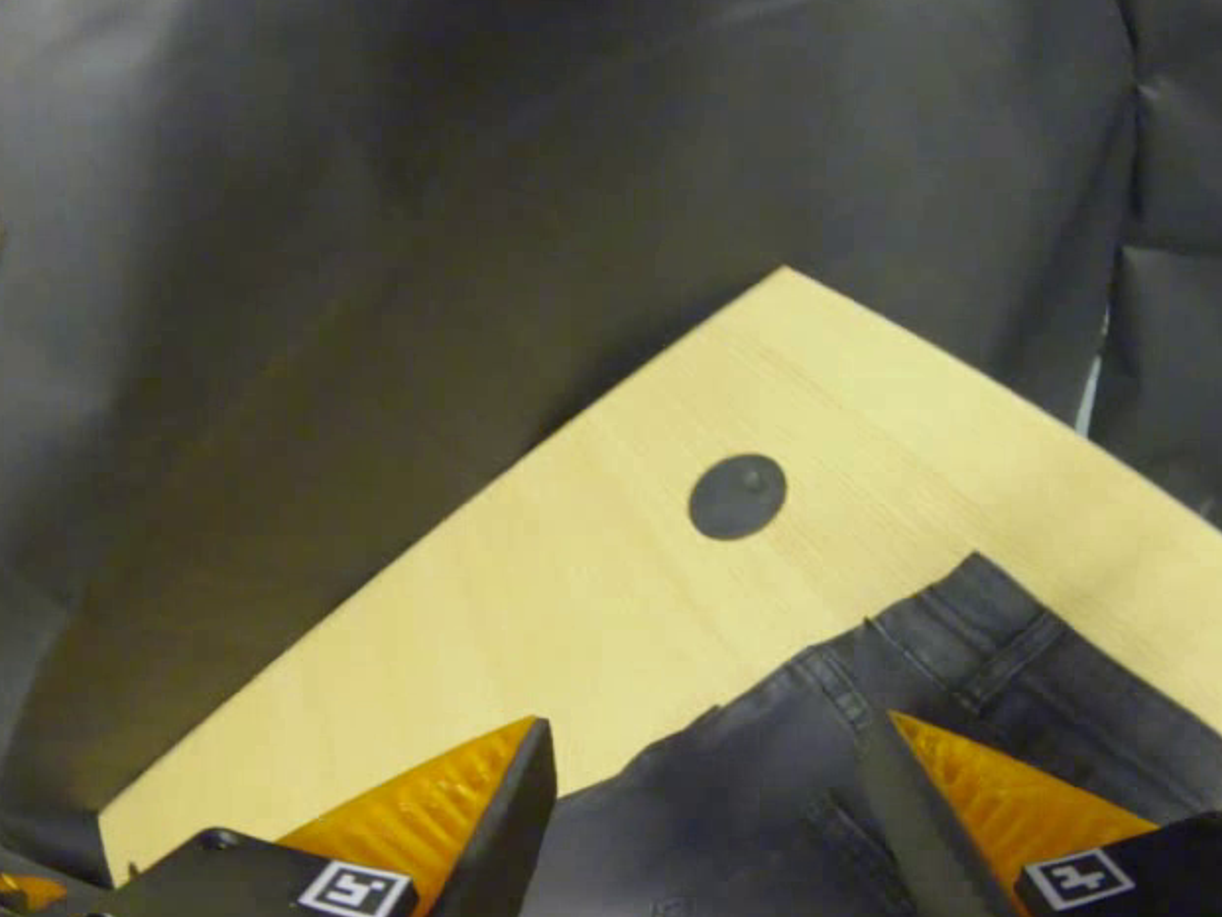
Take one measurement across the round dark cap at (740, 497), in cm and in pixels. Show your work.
Real size ≈ 5.4 cm
Edge pixels: (689, 497), (786, 497)
Size in the image = 786 - 689 = 97 px
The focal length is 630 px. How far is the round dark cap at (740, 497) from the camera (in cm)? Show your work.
Depth = focal length * real size / size in the image = 630 * 5.4 / 97 = 35.1 cm
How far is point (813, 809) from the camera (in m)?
0.204
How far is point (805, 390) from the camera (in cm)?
36.5
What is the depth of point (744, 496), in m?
0.334
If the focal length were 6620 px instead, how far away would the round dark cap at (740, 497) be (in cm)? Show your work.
Depth = focal length * real size / size in the image = 6620 * 5.4 / 97 = 368.5 cm
